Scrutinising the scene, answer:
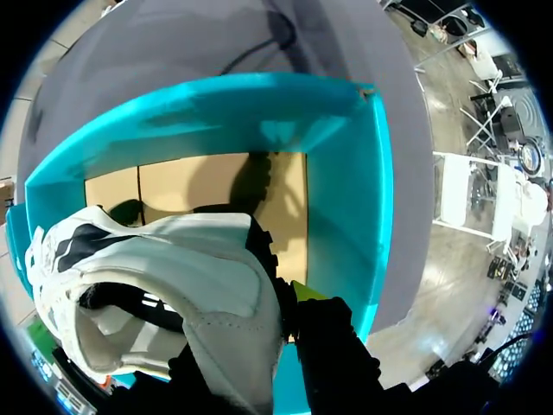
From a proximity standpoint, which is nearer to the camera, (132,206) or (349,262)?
(349,262)

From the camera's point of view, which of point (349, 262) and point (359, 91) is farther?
point (349, 262)

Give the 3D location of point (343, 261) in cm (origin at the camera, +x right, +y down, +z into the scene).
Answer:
(4.7, 3.4, 11.6)

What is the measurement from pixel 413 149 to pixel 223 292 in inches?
11.94

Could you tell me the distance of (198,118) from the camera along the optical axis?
0.085 m

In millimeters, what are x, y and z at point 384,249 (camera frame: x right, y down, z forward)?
(52, 18, 75)

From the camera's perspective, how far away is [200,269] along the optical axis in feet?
0.225

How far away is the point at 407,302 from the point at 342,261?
0.974 ft

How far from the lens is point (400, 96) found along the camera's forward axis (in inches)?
7.69

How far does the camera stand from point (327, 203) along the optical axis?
0.477 ft

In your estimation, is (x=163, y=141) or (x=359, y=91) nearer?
(x=359, y=91)

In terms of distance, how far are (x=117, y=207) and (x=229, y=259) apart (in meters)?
0.231

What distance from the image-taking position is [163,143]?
4.74 inches

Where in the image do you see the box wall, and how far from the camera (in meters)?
(346,199), 0.108 meters

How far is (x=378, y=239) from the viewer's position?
0.245 ft

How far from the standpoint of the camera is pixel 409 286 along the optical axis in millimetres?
252

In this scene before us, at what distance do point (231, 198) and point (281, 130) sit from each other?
0.339ft

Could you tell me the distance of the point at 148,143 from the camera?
0.108 m
